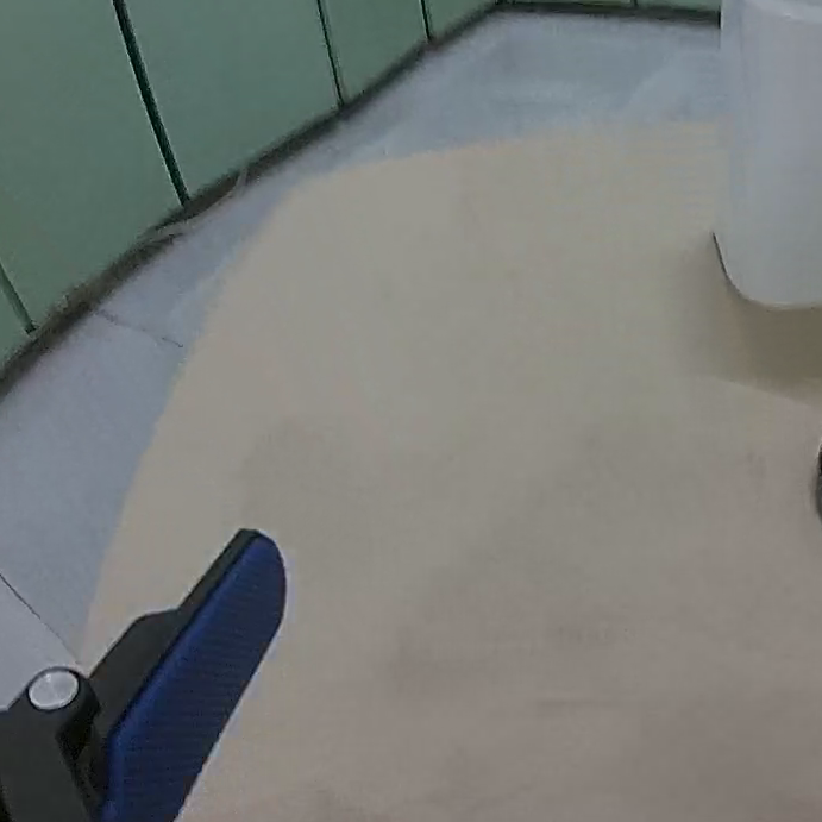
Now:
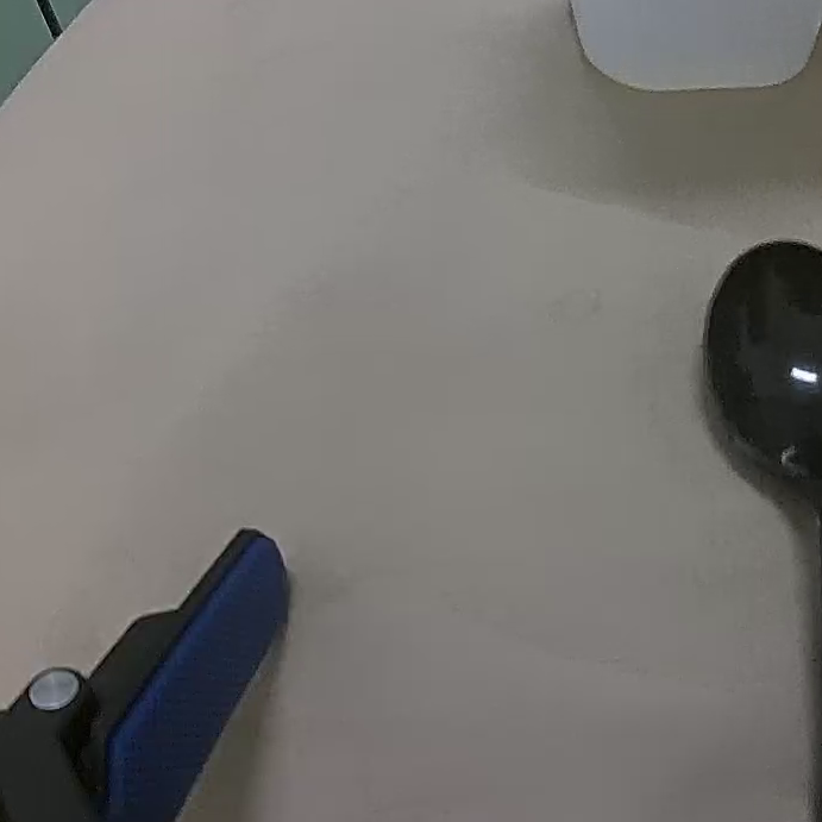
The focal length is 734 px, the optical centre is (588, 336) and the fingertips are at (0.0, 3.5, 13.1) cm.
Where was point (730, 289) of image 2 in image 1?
out of view
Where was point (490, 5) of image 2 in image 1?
[649, 232]
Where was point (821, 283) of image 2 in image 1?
out of view
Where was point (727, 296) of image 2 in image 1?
out of view
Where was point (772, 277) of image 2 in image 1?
out of view
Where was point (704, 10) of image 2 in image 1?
[813, 249]
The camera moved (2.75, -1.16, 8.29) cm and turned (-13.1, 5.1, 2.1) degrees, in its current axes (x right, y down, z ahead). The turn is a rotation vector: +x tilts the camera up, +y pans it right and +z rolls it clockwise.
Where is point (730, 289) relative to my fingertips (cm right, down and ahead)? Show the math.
Same point in image 1: out of view, so can't triangulate
Depth ≈ 12.9 cm
Right of the camera = (x − centre x) × depth ÷ focal length = (730 − 588) × 12.9 ÷ 734 = 2.5 cm
Down from the camera = (y − centre y) × depth ÷ focal length = (289 − 336) × 12.9 ÷ 734 = -0.8 cm
From the fingertips = (right, down, depth) − fingertips = (2.5, -0.8, 12.9) − (0.0, 3.5, 13.1) = (2.5, -4.3, -0.2) cm
Between the fingers? no
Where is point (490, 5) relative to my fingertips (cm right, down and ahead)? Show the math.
Same point in image 1: (649, 232)
Lens distortion: too large to triangulate
Depth ≈ 21.1 cm
Right of the camera ≈ -3.0 cm
Down from the camera ≈ -10.3 cm
From the fingertips = (right, down, depth) − fingertips = (-3.0, -10.3, 21.1) − (0.0, 3.5, 13.1) = (-3.0, -13.8, 8.0) cm
Between the fingers? no
